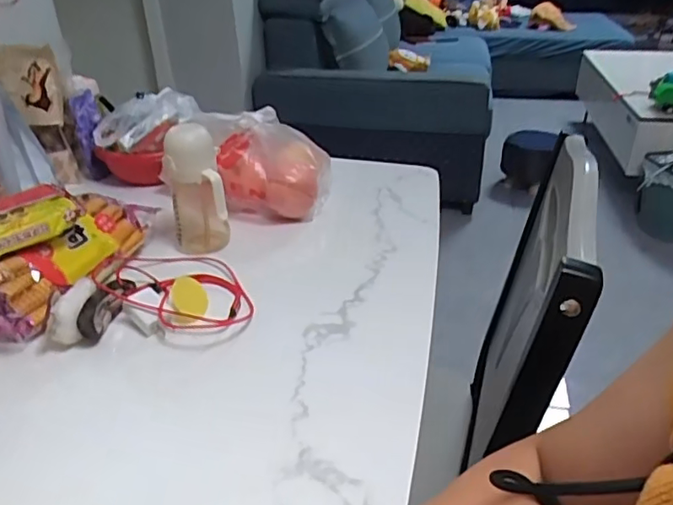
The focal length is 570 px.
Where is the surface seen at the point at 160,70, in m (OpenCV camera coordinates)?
(-0.836, -0.864, 2.696)

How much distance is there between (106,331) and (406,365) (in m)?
0.342

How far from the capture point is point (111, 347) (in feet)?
2.067

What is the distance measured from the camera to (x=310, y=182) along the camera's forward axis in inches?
32.79

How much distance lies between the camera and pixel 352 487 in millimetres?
461

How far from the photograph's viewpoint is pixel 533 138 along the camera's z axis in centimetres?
277.4

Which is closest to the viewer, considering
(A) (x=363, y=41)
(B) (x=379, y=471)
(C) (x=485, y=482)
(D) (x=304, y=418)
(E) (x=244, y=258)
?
(C) (x=485, y=482)

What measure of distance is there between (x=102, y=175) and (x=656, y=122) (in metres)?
2.109

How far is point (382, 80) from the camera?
218.7 centimetres

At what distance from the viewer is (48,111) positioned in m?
0.945

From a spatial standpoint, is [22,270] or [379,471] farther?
[22,270]

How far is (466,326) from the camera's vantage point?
196.6 centimetres

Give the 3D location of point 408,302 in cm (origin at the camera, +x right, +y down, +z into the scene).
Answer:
(8.7, 6.0, 68.4)

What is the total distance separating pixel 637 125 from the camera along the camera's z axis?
2.252 meters

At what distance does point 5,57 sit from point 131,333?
1.909 ft

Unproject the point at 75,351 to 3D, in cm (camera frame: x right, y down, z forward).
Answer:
(-28.4, 10.8, 61.6)

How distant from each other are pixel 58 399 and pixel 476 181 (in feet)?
7.069

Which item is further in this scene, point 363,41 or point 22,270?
point 363,41

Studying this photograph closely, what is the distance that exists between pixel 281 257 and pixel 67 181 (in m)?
0.470

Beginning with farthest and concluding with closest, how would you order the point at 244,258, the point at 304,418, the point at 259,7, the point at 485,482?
1. the point at 259,7
2. the point at 244,258
3. the point at 304,418
4. the point at 485,482

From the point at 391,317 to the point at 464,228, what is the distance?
1.800 m

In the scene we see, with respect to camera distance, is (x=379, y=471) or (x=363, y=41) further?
(x=363, y=41)

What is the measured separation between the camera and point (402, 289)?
0.710 meters
